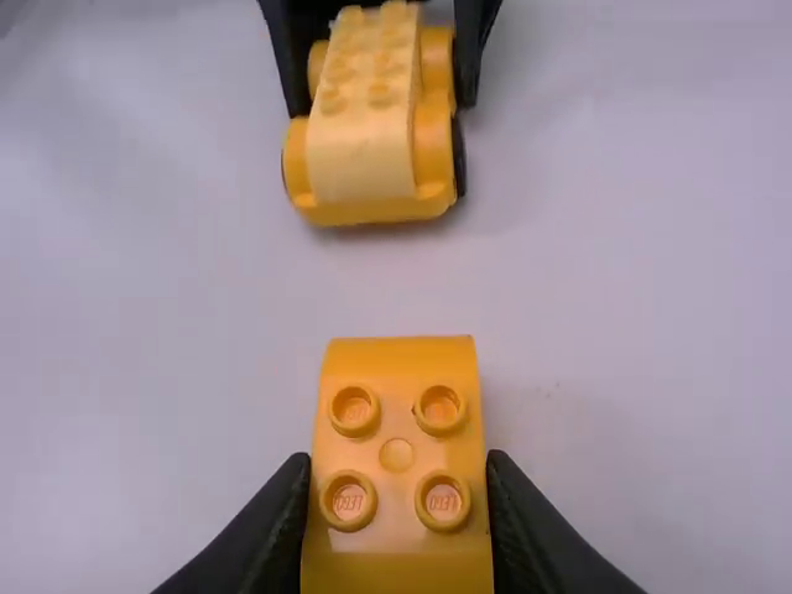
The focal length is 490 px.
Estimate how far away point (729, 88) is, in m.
0.180
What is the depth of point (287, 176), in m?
0.159
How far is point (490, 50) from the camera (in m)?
0.222
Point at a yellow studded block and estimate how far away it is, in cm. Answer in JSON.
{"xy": [397, 507], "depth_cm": 8.5}
